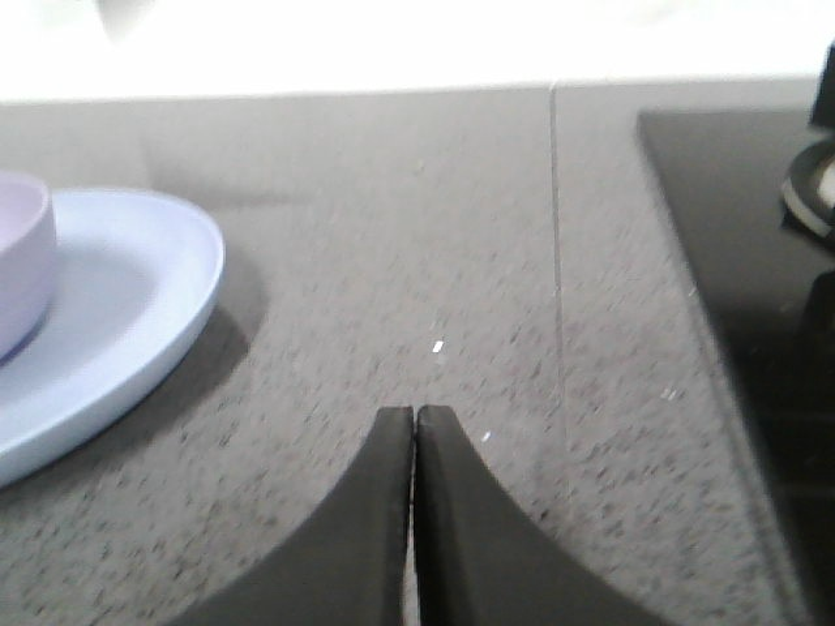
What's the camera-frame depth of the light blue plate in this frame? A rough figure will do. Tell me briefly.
About 30 cm from the camera.
